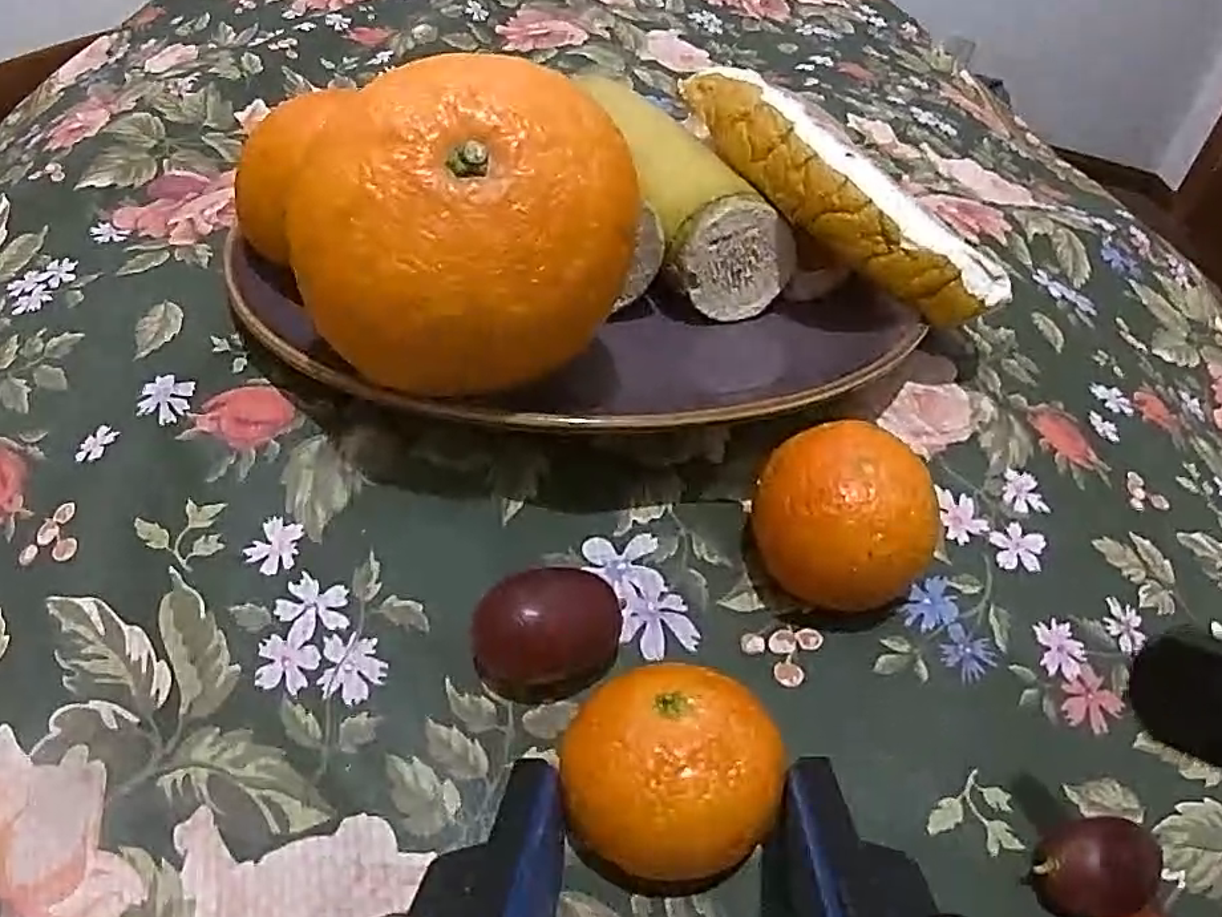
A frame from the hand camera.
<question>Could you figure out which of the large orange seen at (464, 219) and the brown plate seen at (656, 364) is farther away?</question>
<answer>brown plate</answer>
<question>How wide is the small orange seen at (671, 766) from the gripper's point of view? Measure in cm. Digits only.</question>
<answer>3.2</answer>
